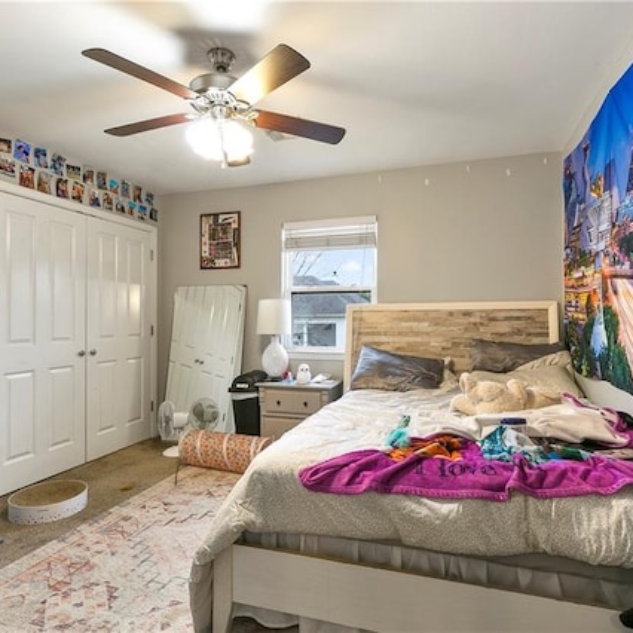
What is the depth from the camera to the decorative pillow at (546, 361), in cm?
290.6
